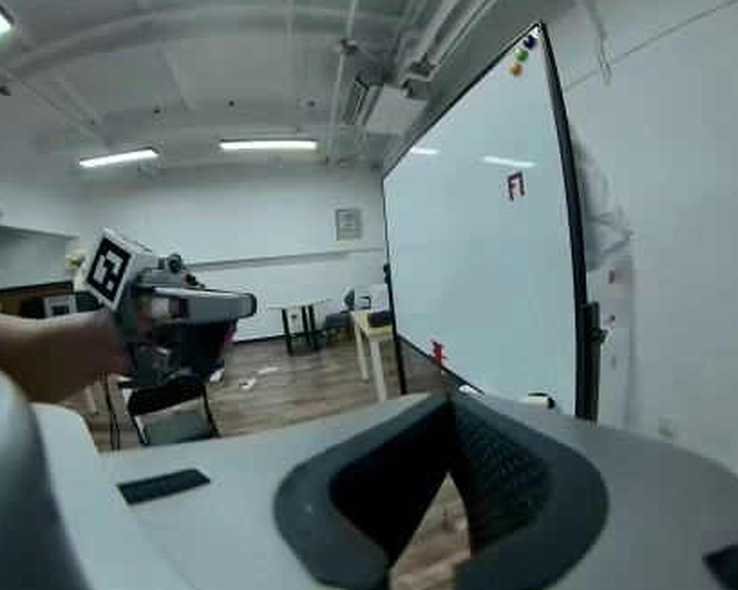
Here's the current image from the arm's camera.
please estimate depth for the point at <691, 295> approximately 60.1 centimeters
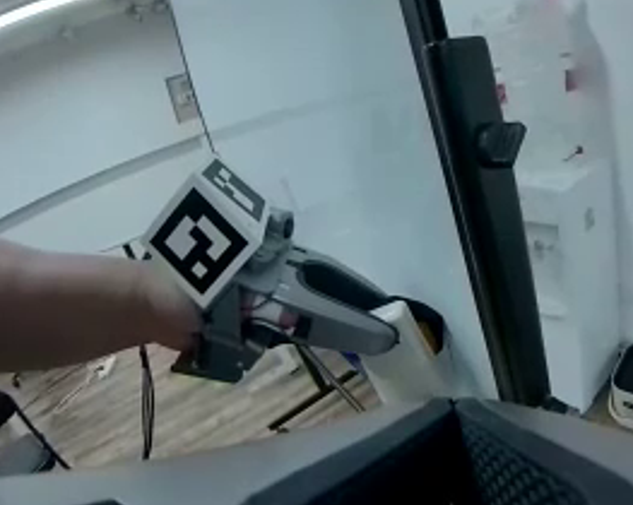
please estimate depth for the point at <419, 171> approximately 23.6 centimeters
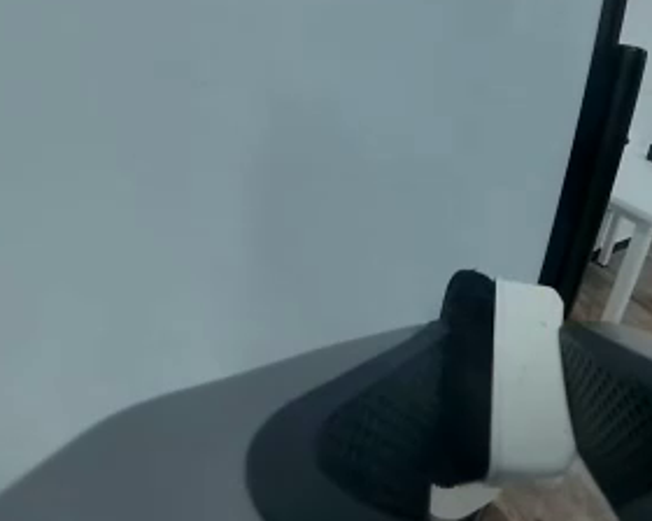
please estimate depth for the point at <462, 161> approximately 15.0 centimeters
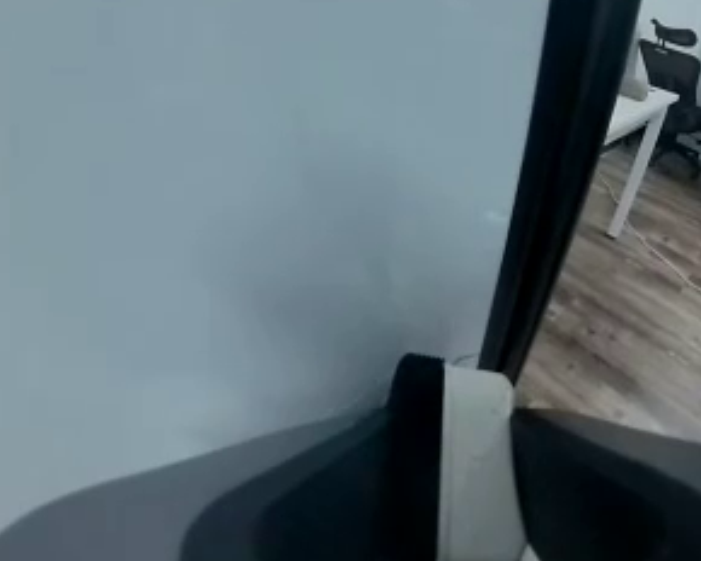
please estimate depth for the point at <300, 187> approximately 7.2 centimeters
